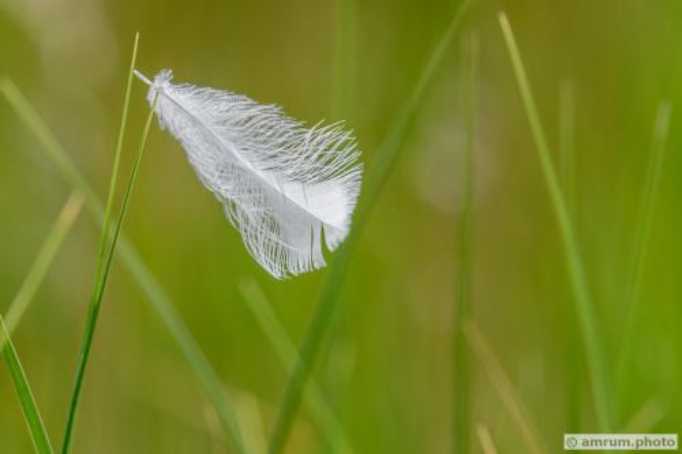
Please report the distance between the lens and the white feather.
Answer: 0.280 m.
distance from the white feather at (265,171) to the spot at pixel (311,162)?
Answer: 0.010 m.
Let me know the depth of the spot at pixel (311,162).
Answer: 0.284 m.
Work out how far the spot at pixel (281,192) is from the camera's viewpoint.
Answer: 0.278 m.
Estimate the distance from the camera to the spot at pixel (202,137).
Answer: 0.284 m.
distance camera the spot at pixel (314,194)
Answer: 0.278 m.
